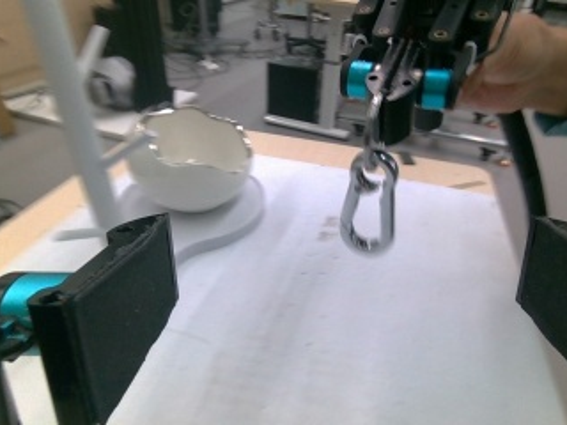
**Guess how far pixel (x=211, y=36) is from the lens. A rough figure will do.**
It's roughly 382 cm from the lens.

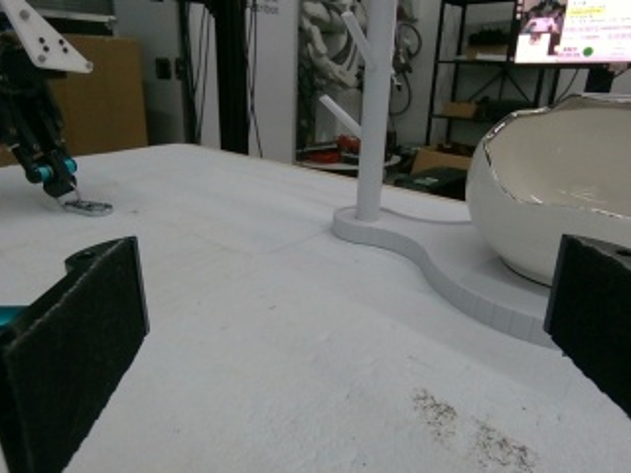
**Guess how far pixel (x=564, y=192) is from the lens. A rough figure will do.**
It's roughly 30 cm from the lens.

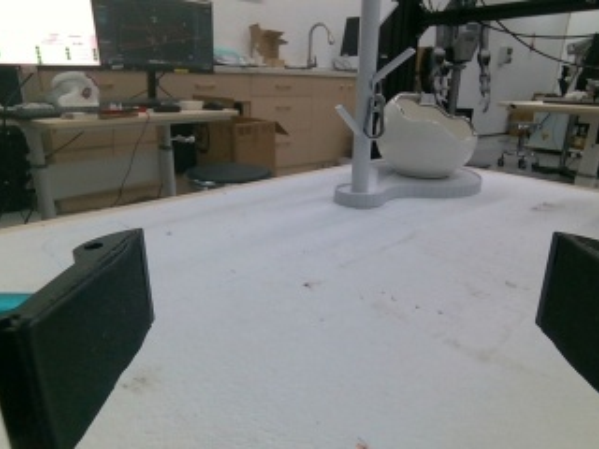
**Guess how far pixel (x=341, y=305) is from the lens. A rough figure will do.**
It's roughly 26 cm from the lens.

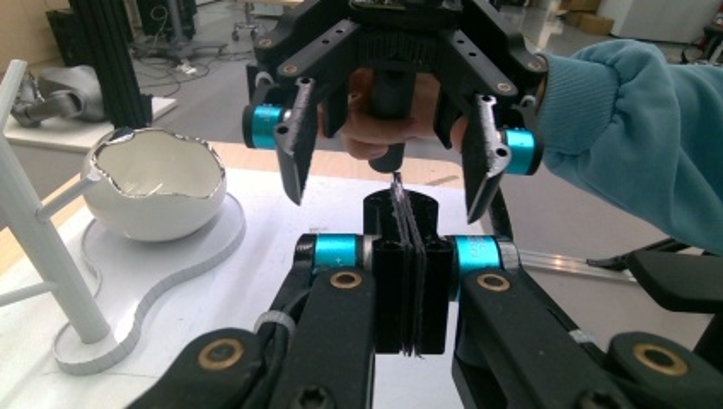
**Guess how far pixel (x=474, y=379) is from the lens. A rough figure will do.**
It's roughly 7 cm from the lens.

